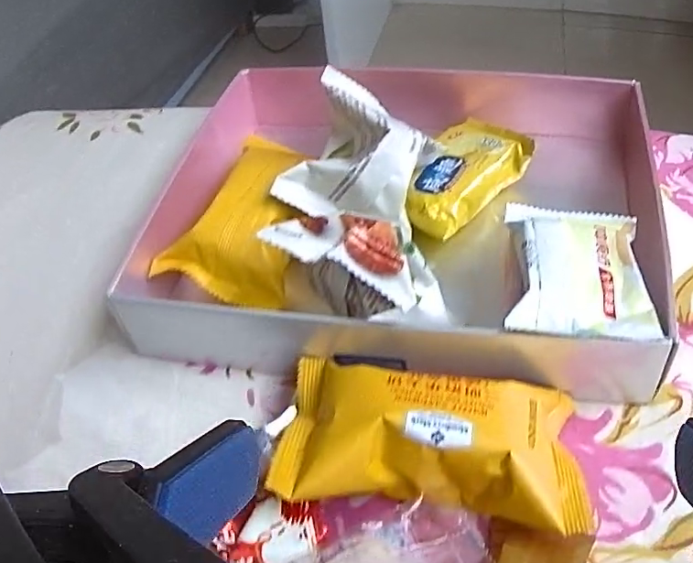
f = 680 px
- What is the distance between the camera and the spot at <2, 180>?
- about 45.9cm
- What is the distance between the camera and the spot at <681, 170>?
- about 37.7cm
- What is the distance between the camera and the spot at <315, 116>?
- about 44.0cm
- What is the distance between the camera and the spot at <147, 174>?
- about 43.9cm
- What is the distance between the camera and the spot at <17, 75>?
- about 64.7cm
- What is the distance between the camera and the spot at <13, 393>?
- about 33.3cm
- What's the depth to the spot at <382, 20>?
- about 117.1cm
